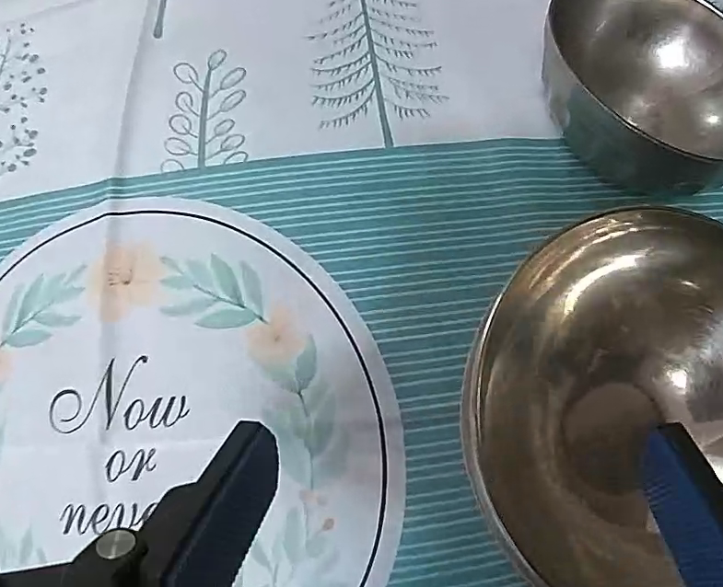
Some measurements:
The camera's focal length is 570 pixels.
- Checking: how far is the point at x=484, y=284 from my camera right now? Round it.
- 21 cm
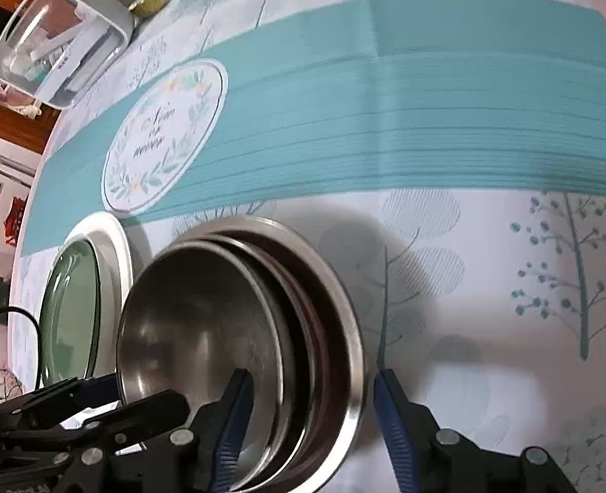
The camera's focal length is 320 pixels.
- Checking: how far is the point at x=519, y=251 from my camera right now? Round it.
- 14 cm
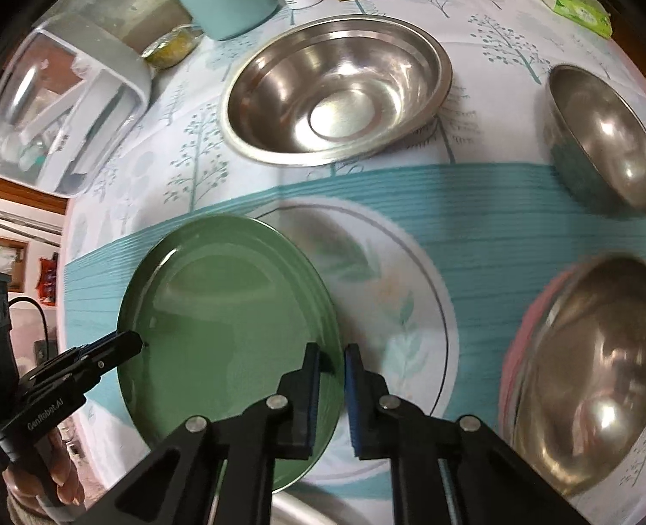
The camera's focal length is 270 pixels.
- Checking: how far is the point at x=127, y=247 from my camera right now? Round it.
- 24 cm
